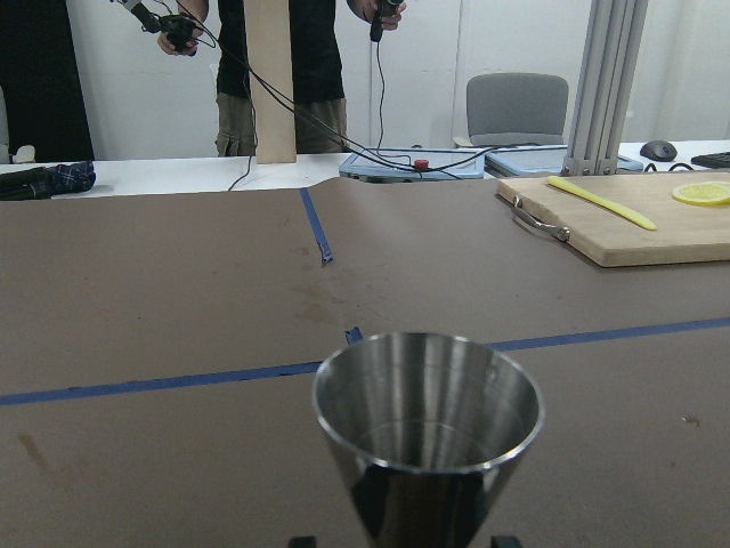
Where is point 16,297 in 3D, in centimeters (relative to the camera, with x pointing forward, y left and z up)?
(40.6, 26.8, -1.6)

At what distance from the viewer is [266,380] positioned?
1.020ft

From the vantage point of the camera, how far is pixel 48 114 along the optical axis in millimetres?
2132

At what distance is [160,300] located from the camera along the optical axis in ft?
1.316

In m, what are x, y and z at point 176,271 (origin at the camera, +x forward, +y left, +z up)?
(0.451, 0.161, 0.005)

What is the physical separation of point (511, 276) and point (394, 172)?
65.6 centimetres

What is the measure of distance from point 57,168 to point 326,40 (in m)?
0.791

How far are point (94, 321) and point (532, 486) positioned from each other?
30.5 cm

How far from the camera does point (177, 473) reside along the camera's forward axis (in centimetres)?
24.5

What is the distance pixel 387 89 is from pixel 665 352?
2.381 metres

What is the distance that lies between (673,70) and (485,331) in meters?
2.670

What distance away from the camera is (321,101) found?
152.7cm

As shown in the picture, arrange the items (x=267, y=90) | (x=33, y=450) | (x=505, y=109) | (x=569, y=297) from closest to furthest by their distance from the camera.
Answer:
1. (x=33, y=450)
2. (x=569, y=297)
3. (x=267, y=90)
4. (x=505, y=109)

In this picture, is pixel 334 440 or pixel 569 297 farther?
pixel 569 297

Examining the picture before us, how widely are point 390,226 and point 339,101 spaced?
114.3 cm

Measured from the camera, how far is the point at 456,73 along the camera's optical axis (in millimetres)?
2567

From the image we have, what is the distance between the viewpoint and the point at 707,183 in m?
0.606

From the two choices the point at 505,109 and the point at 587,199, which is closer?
the point at 587,199

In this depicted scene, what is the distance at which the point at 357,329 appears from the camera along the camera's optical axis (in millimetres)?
364

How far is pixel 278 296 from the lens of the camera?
410mm

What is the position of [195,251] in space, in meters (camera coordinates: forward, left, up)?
(0.491, 0.157, 0.023)

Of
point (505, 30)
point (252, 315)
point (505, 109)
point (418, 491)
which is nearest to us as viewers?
point (418, 491)

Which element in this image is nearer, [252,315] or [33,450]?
[33,450]
